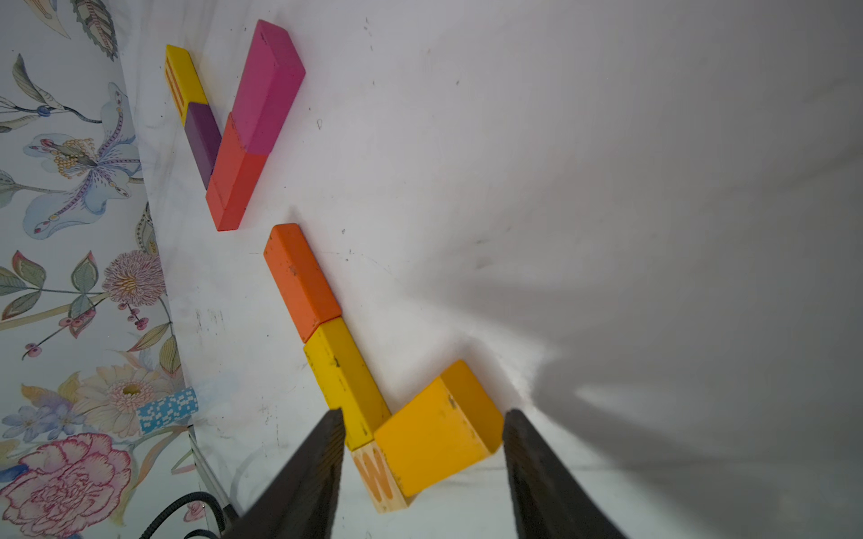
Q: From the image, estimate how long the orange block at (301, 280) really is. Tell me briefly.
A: That's around 58 mm.
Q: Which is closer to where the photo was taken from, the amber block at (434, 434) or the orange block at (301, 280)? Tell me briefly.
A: The amber block is closer.
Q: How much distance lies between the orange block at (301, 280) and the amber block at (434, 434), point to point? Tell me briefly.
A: I get 98 mm.
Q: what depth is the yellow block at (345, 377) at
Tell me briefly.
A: The camera is 148 mm from the yellow block at (345, 377).
